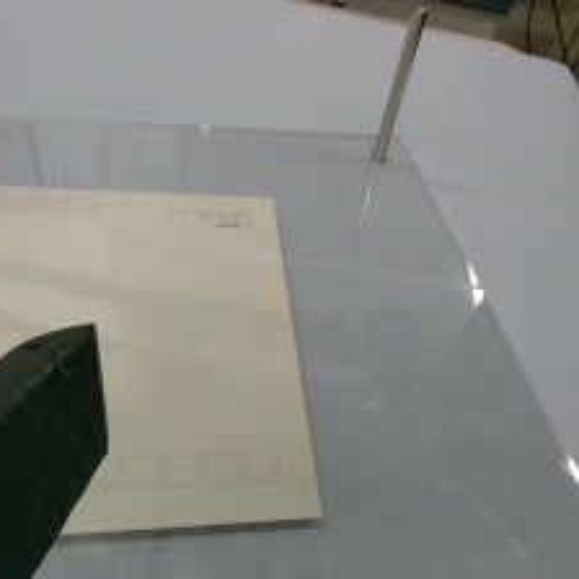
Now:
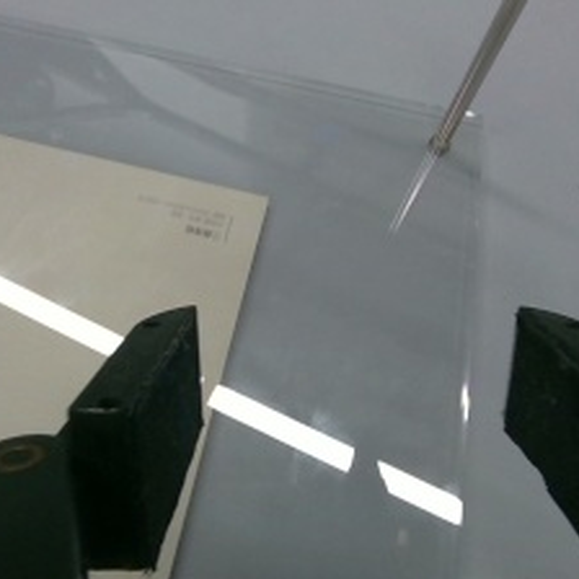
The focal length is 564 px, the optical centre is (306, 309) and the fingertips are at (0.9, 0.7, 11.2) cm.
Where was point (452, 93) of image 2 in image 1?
[379, 120]
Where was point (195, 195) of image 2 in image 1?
[213, 204]
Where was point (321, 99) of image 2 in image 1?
[280, 141]
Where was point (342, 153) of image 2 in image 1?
[311, 170]
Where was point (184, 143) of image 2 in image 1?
[190, 175]
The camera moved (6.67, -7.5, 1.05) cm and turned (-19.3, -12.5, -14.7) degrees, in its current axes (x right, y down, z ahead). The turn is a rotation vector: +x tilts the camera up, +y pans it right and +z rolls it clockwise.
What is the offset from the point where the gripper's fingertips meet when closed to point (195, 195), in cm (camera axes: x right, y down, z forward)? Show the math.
In image 1: (213, 204)
Lens distortion: small
Without the rotation = (213, 204) rotated by (19.3, 12.5, 14.7) degrees = (393, -19)
Shift in y = -19 - 195 = -214 px
Pixels from centre = -19 - 309 = -328 px
Depth = (focal length * move down - pixels from centre * move ahead) / shift = (564 * (-7.5) - (-328) * 1.05) / (-214) = (-4230 - (-344.4)) / (-214) = -3885.6 / (-214) = 18.2 cm
Right of the camera = (x - centre x) * depth / focal length = (195 - 306) * 18.2 / 564 = -3.6 cm
Down from the camera = (y - centre y) * depth / focal length = (195 - 309) * 18.2 / 564 = -3.7 cm
Offset = (right, down, depth) - fingertips = (-3.6, -3.7, 18.2) - (0.9, 0.7, 11.2) = (-4.5, -4.4, 7.0) cm
Between the fingers? no
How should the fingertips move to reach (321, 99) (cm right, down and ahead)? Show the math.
In image 1: (280, 141)
Lens distortion: small
Without the rotation = (280, 141) rotated by (19.3, 12.5, 14.7) degrees = (492, -89)
Shift in y = -89 - 99 = -188 px
Pixels from centre = -89 - 309 = -398 px
Depth = (focal length * move down - pixels from centre * move ahead) / shift = (564 * (-7.5) - (-398) * 1.05) / (-188) = (-4230 - (-417.9)) / (-188) = -3812.1 / (-188) = 20.3 cm
Right of the camera = (x - centre x) * depth / focal length = (321 - 306) * 20.3 / 564 = 0.5 cm
Down from the camera = (y - centre y) * depth / focal length = (99 - 309) * 20.3 / 564 = -7.6 cm
Offset = (right, down, depth) - fingertips = (0.5, -7.6, 20.3) - (0.9, 0.7, 11.2) = (-0.4, -8.3, 9.1) cm
Between the fingers? no
